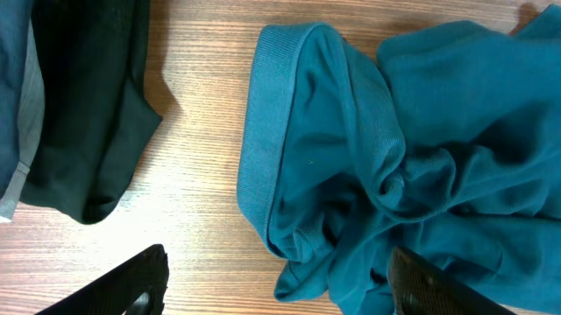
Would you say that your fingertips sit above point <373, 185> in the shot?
No
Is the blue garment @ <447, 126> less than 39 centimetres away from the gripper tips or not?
Yes
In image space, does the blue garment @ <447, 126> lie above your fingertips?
Yes
